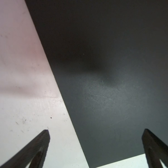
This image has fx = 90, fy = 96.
Question: Do you know how far the fingertips are from the folder at pixel (119,87)? Report lengths in m. Reply in plain English.
Answer: 0.065 m, roughly.

